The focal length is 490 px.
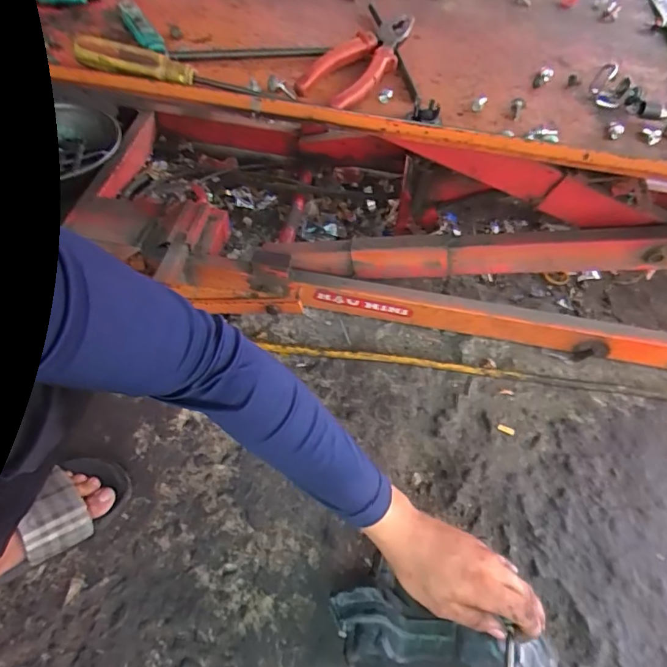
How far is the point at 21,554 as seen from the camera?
1.888 feet

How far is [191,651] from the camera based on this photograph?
575 millimetres

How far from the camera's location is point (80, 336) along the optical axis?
31.7cm

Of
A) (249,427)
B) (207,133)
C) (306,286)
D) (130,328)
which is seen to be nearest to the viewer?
(130,328)

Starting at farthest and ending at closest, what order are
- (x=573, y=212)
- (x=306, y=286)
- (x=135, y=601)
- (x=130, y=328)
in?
(x=306, y=286) > (x=573, y=212) > (x=135, y=601) > (x=130, y=328)

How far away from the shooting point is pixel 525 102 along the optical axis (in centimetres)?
49.5

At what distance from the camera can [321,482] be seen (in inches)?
16.94

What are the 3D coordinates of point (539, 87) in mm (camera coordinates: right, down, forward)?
(221, -265, 521)

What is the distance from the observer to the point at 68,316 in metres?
0.307

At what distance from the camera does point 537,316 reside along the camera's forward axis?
31.26 inches

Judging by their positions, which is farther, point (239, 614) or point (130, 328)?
point (239, 614)

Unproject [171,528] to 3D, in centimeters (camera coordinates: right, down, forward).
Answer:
(-21.6, 26.0, 64.7)

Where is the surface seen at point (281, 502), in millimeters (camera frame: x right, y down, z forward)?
(-72, 236, 676)

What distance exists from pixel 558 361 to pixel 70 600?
2.614 feet

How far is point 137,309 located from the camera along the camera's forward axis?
1.143 feet

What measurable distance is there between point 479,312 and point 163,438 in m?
0.532

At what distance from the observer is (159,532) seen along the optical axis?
64.3cm

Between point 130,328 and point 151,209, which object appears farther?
point 151,209

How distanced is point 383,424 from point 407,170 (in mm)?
448

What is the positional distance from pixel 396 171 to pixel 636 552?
781 mm

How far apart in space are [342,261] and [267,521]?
412 mm

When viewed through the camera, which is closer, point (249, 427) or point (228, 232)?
point (249, 427)

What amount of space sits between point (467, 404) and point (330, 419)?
1.368ft
